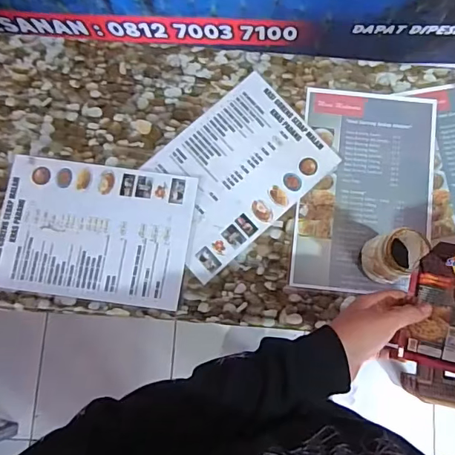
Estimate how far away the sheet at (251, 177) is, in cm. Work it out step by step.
Endpoints: (189, 272), (334, 150)
Physical span ≈ 30.4 cm
Apparent span = √((334 - 189)² + (272 - 150)²) = 189 px
Focal length ≈ 470 px
Distance from the camera = focal length × physical span / apparent span = 470 × 30.4 / 189 = 75.6 cm
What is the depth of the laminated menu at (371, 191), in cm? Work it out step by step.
Endpoints: (358, 92), (358, 294)
Physical span ≈ 32.6 cm
Apparent span = 294 - 92 = 202 px
Distance from the camera = focal length × physical span / apparent span = 470 × 32.6 / 202 = 75.9 cm
